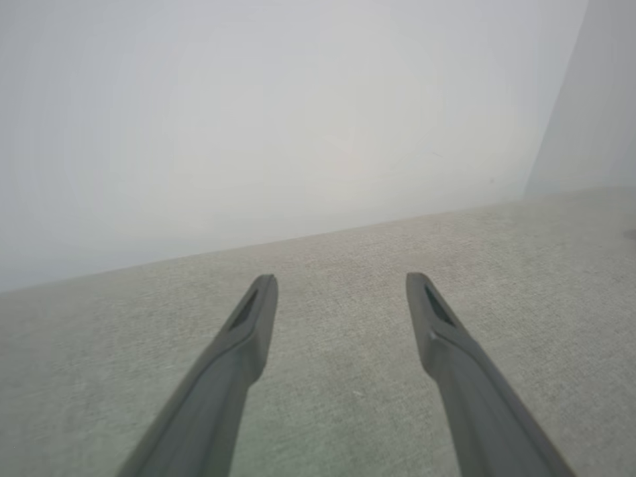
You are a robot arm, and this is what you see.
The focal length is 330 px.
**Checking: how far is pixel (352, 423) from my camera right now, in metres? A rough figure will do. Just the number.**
0.15

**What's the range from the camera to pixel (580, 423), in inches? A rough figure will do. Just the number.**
6

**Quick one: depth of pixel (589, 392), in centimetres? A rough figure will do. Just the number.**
15

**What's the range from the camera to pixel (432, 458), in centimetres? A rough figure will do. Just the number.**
14

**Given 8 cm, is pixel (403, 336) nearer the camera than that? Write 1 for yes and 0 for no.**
0

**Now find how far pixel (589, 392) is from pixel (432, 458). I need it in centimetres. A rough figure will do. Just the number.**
9

